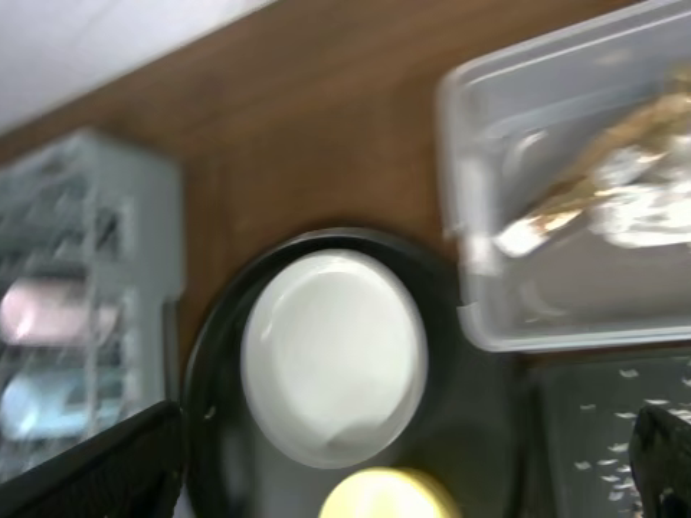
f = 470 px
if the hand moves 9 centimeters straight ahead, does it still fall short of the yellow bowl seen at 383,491 yes
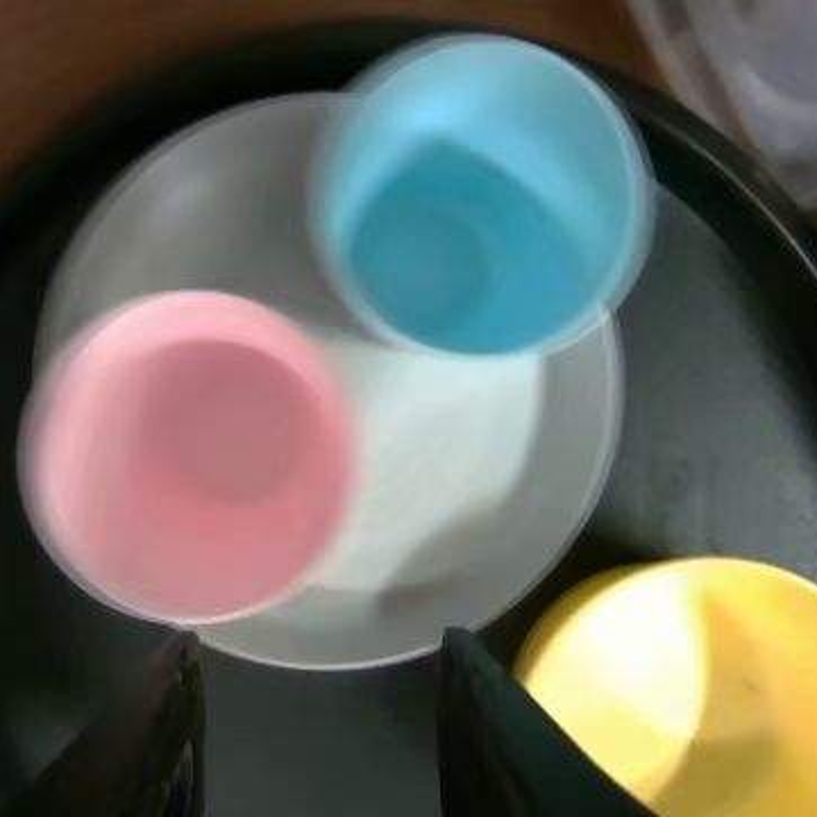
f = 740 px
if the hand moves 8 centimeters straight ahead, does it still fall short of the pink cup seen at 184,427 yes
